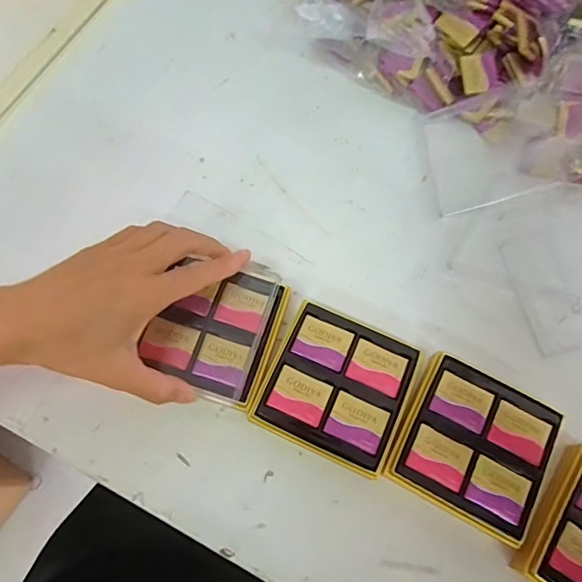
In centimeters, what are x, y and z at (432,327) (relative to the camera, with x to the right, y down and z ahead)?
(11.4, 3.0, 39.5)

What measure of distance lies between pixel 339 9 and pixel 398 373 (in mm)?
313

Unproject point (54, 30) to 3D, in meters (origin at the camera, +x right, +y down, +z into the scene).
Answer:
(-0.235, -0.259, 0.489)

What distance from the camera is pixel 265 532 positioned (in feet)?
1.116

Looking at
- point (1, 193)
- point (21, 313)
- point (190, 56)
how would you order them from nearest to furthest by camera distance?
1. point (21, 313)
2. point (1, 193)
3. point (190, 56)

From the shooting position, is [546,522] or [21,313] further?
[546,522]

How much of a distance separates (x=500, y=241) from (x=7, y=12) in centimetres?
52.1

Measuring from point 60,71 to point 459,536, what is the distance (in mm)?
533

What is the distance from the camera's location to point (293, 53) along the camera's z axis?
492 millimetres

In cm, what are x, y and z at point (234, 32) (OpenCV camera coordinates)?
(-5.7, -26.1, 49.5)

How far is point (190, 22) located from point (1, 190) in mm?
250

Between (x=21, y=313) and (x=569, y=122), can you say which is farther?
(x=569, y=122)

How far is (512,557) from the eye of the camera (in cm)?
33.9

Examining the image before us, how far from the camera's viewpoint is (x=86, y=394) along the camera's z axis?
366 millimetres

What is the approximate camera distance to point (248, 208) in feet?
1.411

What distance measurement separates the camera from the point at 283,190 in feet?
1.434

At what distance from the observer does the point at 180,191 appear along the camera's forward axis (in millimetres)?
432

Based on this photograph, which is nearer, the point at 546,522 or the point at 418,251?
the point at 546,522

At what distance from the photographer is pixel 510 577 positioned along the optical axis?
338 mm

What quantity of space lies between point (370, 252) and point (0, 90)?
38.4 centimetres

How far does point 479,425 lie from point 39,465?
3.415ft

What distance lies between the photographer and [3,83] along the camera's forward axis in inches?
18.58

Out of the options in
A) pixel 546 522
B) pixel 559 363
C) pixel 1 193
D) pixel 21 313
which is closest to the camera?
pixel 21 313
